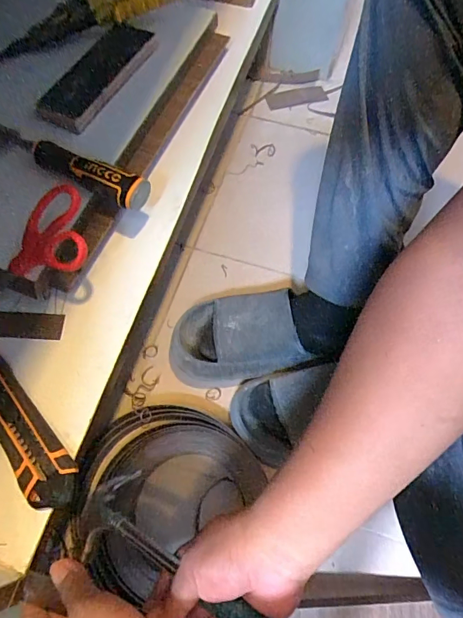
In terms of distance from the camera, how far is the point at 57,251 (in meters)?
0.387

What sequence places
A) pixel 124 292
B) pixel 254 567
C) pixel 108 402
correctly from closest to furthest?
1. pixel 254 567
2. pixel 124 292
3. pixel 108 402

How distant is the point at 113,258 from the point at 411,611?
0.484 meters

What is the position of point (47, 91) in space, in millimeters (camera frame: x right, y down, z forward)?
(-268, -316, 604)

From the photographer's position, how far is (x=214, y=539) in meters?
0.307

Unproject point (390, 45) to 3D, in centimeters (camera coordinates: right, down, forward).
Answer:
(15.3, -25.3, 39.9)

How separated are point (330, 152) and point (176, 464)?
0.410m

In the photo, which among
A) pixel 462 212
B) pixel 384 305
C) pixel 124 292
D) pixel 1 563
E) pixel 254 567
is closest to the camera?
pixel 462 212

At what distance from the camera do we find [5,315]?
43.9cm

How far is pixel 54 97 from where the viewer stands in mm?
607

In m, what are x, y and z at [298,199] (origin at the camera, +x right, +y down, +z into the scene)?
(0.110, -0.180, 0.683)

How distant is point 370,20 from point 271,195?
0.316 m

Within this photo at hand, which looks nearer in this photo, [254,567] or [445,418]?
[445,418]

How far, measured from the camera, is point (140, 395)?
0.542 m

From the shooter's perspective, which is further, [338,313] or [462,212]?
[338,313]

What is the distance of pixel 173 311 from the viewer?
602mm

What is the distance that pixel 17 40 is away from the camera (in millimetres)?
555

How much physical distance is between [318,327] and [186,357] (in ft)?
0.529

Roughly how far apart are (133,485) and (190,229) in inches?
14.72

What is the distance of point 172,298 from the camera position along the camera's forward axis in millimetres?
613

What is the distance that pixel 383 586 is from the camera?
45.6 cm

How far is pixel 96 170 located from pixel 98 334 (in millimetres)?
170

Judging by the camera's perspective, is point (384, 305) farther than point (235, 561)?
No
